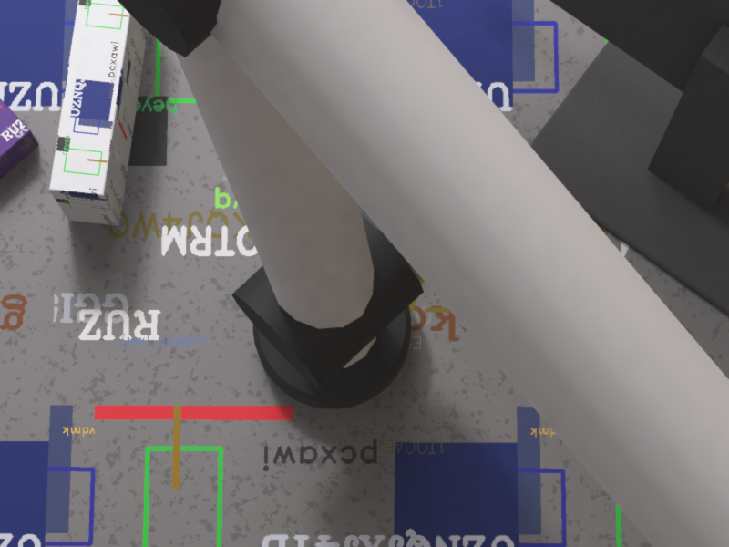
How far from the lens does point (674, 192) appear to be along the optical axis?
1540mm

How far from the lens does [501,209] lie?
2.591 ft

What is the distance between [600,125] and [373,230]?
27.6 centimetres

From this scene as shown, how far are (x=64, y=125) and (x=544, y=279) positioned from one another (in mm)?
746

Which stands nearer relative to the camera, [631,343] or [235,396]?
[631,343]

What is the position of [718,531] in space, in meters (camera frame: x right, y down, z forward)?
(0.139, 0.101, 0.804)

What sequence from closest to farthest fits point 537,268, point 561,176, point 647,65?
point 537,268
point 647,65
point 561,176

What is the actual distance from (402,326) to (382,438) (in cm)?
8.6

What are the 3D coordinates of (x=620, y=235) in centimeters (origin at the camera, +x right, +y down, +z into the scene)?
(19.1, -2.8, 153.5)

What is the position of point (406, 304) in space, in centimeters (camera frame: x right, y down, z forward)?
(2.9, 2.1, 138.2)

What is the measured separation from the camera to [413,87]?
2.577 ft

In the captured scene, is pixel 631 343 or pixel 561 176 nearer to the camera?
pixel 631 343

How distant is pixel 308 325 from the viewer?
4.406 ft

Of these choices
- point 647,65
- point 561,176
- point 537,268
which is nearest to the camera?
point 537,268

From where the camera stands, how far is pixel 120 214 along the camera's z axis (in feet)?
5.083

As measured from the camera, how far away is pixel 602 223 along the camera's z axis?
5.043ft

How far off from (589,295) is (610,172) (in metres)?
0.760

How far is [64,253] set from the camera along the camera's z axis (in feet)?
5.070

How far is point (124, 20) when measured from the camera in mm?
1489

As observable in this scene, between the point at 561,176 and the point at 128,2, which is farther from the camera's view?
the point at 561,176

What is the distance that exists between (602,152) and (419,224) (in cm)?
77.2

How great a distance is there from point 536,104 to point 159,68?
0.290 metres

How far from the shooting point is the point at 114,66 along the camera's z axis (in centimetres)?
148.2
